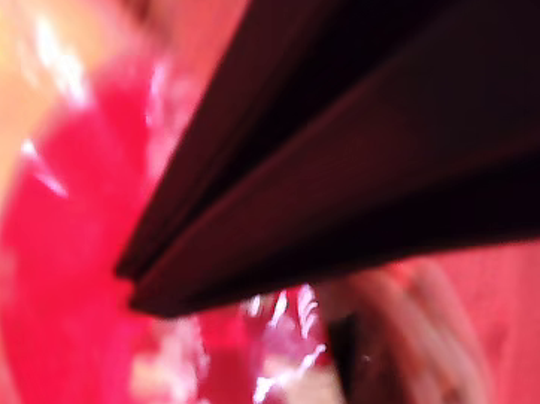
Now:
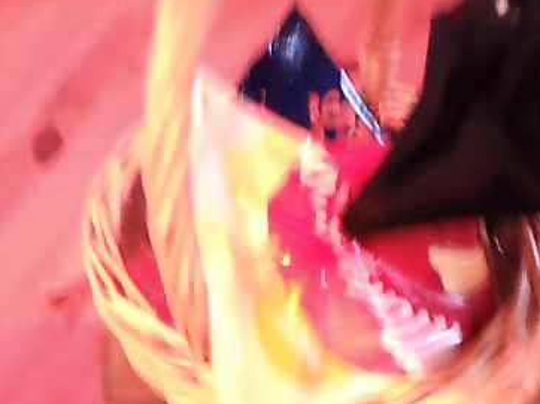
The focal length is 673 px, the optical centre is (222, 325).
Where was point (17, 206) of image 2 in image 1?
out of view
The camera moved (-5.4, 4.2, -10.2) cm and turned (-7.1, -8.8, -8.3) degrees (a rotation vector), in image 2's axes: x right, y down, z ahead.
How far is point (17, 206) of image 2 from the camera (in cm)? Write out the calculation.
Same point in image 1: out of view, so can't triangulate
Estimated depth ≈ 47.8 cm
